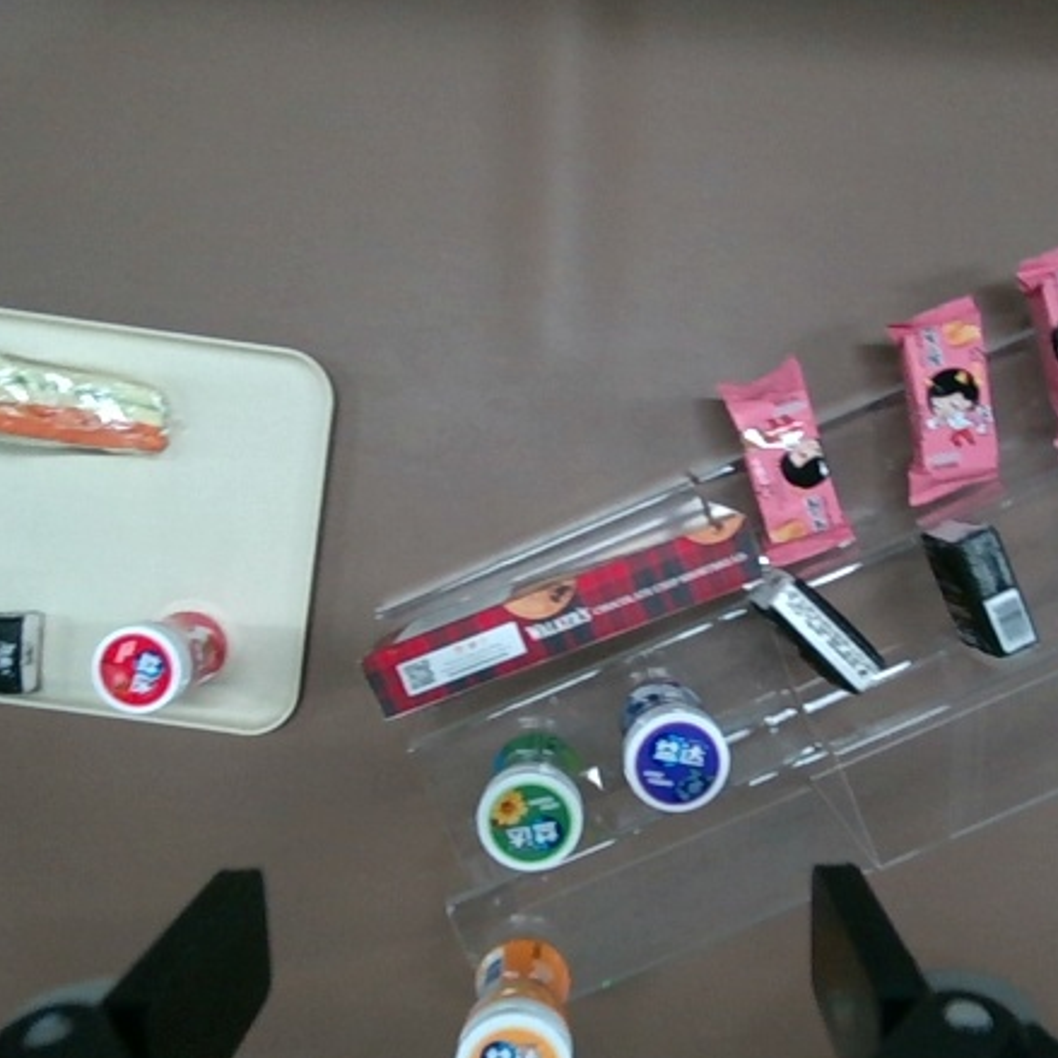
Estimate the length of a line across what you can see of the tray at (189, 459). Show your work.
Actual span ≈ 26.9 cm
Edge pixels: (35, 706), (85, 321)
Apparent span = sqrt((85 - 35)^2 + (706 - 321)^2) = 388 px
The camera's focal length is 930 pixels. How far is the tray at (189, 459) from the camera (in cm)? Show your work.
Depth = focal length * actual span / apparent span = 930 * 26.9 / 388 = 64.5 cm
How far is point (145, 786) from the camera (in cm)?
65.1
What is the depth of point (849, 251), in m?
0.640
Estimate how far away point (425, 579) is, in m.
0.647
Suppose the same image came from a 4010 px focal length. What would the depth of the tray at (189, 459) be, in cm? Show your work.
Depth = focal length * actual span / apparent span = 4010 * 26.9 / 388 = 278.0 cm
